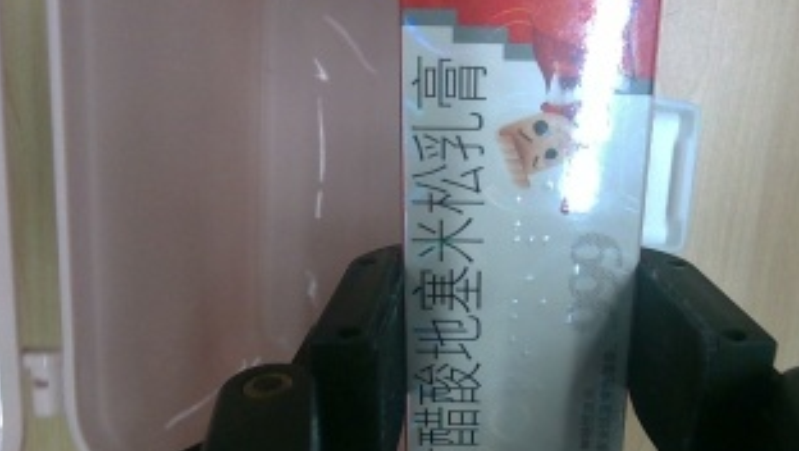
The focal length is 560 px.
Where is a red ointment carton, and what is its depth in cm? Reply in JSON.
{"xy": [528, 37], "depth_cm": 8.4}
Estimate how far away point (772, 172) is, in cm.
27.0
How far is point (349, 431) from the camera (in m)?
0.076
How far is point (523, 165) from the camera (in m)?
0.088
